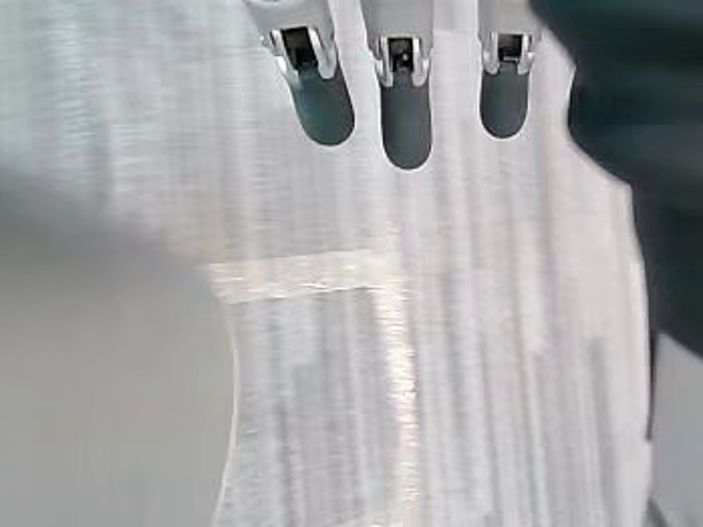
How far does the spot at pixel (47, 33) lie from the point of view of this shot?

The spot at pixel (47, 33) lies at roughly 50.8 centimeters from the camera.

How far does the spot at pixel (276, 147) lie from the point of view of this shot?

The spot at pixel (276, 147) lies at roughly 58.2 centimeters from the camera.

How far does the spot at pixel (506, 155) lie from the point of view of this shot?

The spot at pixel (506, 155) lies at roughly 69.5 centimeters from the camera.

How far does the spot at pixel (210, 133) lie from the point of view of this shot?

The spot at pixel (210, 133) lies at roughly 55.7 centimeters from the camera.

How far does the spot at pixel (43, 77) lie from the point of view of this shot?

The spot at pixel (43, 77) lies at roughly 50.6 centimeters from the camera.

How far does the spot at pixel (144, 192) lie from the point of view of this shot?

The spot at pixel (144, 192) lies at roughly 53.5 centimeters from the camera.

